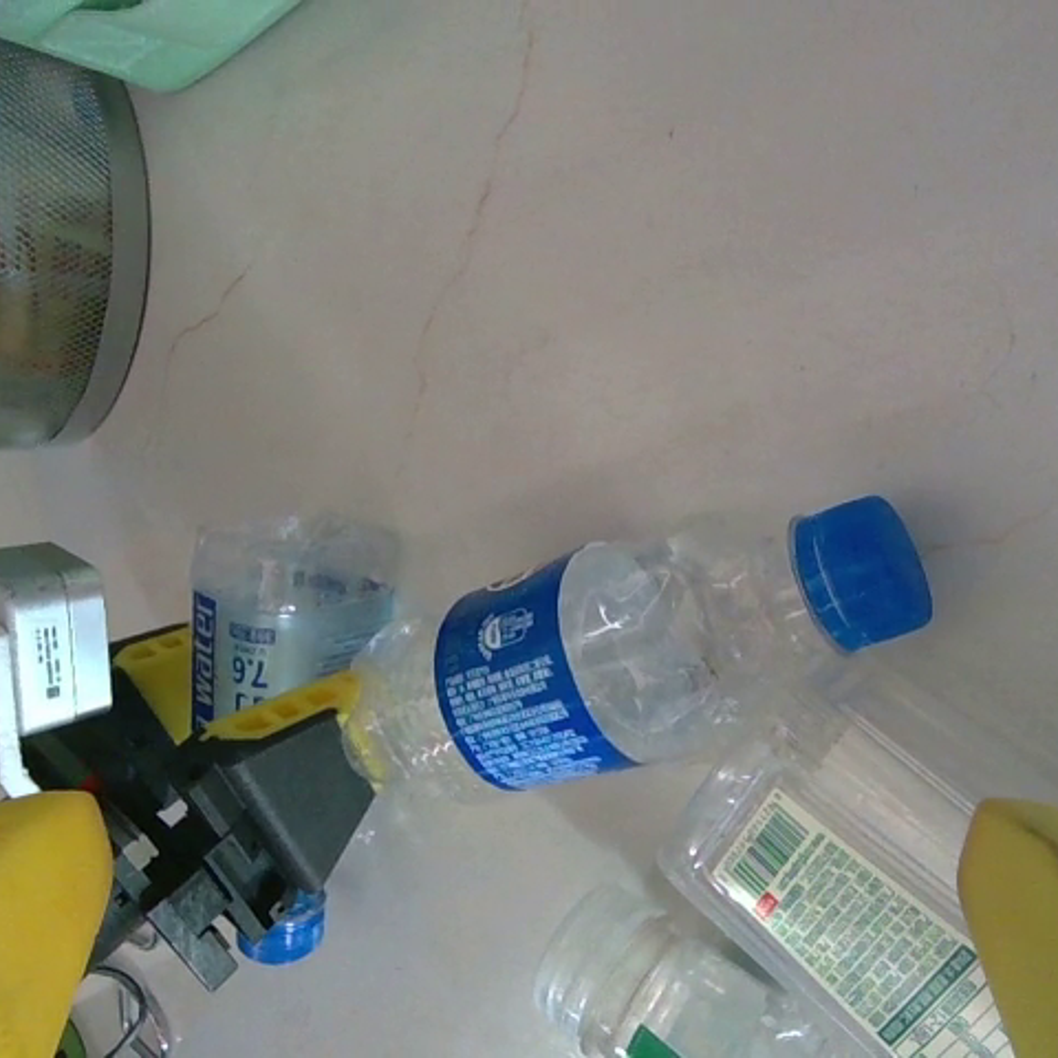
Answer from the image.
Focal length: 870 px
> Any idea how wide the blue cap near x=858, y=563 is? Measure in mm. No need to be exact. Tell me briefly.
25 millimetres
> What is the real-world size of the blue-capped bottle near x=622, y=655 at its longest? Measure in mm. No need to be exact. Answer in a sentence.
I'd put the blue-capped bottle near x=622, y=655 at 150 millimetres.
> To grasp the blue-capped bottle near x=622, y=655, what opening width is needed? Measure in mm. No need to be exact. Tell me briefly.
Close to 51 millimetres.
> Q: distance between the blue-capped bottle near x=622, y=655 and the blue cap near x=858, y=563? Measure in mm. No need to be exact. Tell me briefly.
About 53 millimetres apart.
> Give me the depth of the blue-capped bottle near x=622, y=655. Measure in mm. No need to be exact. Tell me briefly.
About 192 millimetres.
